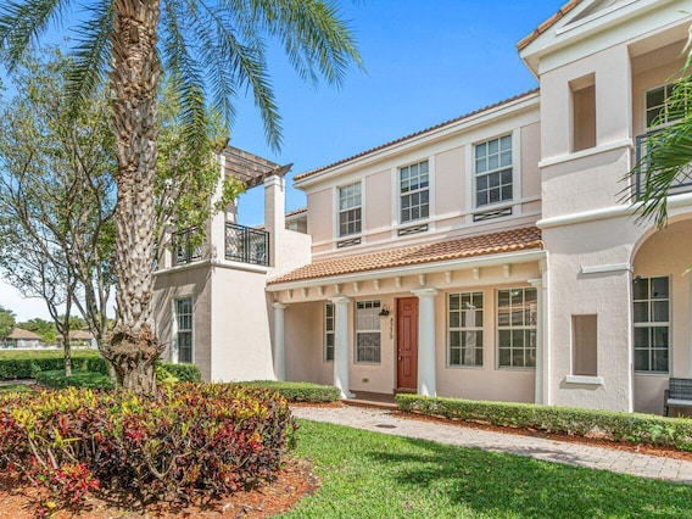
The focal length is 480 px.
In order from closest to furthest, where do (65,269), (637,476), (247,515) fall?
(247,515), (637,476), (65,269)

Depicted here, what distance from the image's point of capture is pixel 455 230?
13845 mm

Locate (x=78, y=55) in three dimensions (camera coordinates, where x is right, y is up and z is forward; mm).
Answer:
(-5146, 3926, 9203)

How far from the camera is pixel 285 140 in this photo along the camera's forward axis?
10818 mm

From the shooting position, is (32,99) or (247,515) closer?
(247,515)

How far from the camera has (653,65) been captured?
10536 mm

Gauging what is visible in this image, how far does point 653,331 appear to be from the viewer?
10.6m

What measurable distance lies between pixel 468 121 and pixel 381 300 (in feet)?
19.4

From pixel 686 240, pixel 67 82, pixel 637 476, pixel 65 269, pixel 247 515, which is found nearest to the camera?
pixel 247 515

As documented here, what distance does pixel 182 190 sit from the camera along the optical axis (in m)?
14.3

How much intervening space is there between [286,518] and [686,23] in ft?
35.4

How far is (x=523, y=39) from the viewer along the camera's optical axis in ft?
36.8

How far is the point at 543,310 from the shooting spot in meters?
10.3

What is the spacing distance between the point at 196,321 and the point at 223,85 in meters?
7.54

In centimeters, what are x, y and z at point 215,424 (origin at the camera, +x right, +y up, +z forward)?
(-147, -185, 538)

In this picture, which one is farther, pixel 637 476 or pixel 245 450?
pixel 637 476

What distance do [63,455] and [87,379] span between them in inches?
444

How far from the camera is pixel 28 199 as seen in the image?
590 inches

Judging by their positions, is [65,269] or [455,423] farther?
[65,269]

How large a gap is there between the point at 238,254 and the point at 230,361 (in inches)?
137

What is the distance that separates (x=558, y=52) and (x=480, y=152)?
3360mm

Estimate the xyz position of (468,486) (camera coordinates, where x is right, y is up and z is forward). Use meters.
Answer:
(1.51, -2.81, 5.95)

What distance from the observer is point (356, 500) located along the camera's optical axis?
5.40m
